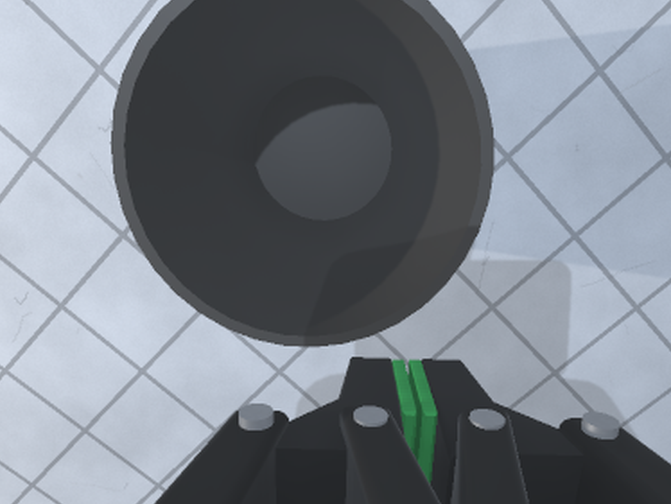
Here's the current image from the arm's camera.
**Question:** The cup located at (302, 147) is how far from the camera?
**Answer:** 8.8in

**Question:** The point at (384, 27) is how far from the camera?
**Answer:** 5.5in

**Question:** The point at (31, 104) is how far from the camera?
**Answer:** 8.9in

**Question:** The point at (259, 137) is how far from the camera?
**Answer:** 8.7in

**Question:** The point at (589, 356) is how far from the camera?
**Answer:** 9.6in

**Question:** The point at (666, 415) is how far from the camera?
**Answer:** 9.8in

